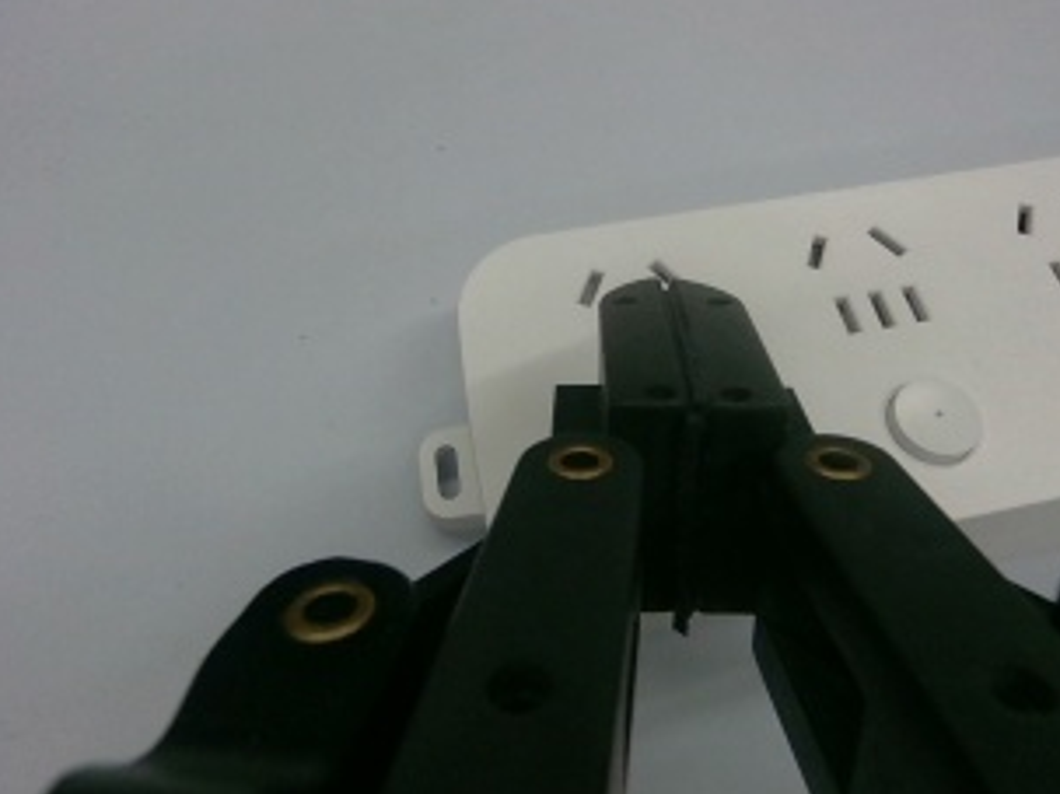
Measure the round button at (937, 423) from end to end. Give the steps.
Physical size: about 1.5 cm
Edges: (890, 423), (981, 423)
Apparent size = 981 - 890 = 91 px
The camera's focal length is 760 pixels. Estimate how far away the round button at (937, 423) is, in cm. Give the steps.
Depth = focal length * physical size / apparent size = 760 * 1.5 / 91 = 12.5 cm
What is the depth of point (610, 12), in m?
0.23
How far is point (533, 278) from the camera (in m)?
0.14
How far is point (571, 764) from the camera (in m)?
0.05
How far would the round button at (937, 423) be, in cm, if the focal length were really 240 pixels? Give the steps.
Depth = focal length * physical size / apparent size = 240 * 1.5 / 91 = 4.0 cm
